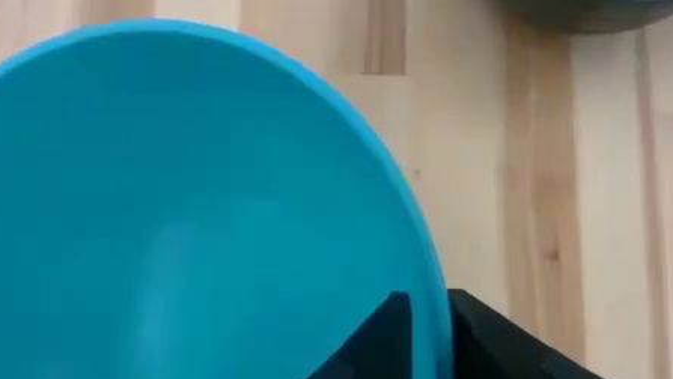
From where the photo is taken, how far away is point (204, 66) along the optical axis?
0.388 feet

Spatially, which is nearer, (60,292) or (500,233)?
(60,292)

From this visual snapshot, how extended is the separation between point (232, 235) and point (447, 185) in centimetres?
13.1

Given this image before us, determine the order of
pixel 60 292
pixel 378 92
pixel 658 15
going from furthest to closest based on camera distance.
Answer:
pixel 378 92 > pixel 658 15 > pixel 60 292

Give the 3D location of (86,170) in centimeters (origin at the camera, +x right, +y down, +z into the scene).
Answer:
(-6.8, -0.5, 14.0)

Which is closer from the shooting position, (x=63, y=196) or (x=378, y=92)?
(x=63, y=196)

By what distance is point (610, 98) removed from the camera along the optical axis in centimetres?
25.3

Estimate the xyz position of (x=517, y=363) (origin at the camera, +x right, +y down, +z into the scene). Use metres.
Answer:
(0.026, 0.025, 0.066)

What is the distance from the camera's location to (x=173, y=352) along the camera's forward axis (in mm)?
148

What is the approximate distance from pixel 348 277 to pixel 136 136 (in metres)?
0.069

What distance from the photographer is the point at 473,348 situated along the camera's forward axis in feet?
0.253

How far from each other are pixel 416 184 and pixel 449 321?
6.38 inches

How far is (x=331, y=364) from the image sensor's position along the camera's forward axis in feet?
0.225

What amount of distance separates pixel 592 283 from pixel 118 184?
0.214 meters

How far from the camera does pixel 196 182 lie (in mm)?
147

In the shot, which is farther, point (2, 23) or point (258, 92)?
point (2, 23)

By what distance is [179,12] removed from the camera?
0.270 metres

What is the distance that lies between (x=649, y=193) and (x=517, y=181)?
0.071 m

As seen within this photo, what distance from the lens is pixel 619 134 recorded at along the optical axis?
9.77 inches

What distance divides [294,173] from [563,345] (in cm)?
17.0

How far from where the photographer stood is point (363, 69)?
0.853 ft

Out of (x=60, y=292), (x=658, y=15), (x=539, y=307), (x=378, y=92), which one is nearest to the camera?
(x=60, y=292)

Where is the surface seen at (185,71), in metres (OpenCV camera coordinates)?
(-0.035, -0.028, 0.122)
